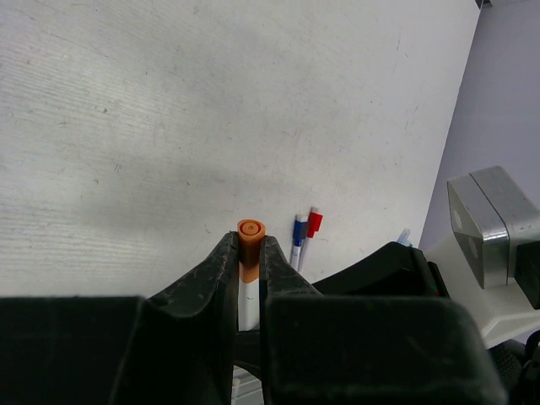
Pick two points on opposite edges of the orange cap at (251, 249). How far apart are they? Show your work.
True span ≈ 2.7 cm
Edge pixels: (251, 219), (251, 281)
Span in the image = 281 − 219 = 62 px
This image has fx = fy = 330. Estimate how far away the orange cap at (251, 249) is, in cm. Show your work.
Depth = focal length × true span ÷ span in the image = 330 × 2.7 ÷ 62 = 14.4 cm
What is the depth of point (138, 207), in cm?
28.8
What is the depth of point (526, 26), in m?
0.671
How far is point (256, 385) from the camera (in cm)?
45.0
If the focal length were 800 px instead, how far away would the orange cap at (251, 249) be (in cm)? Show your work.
Depth = focal length × true span ÷ span in the image = 800 × 2.7 ÷ 62 = 34.8 cm
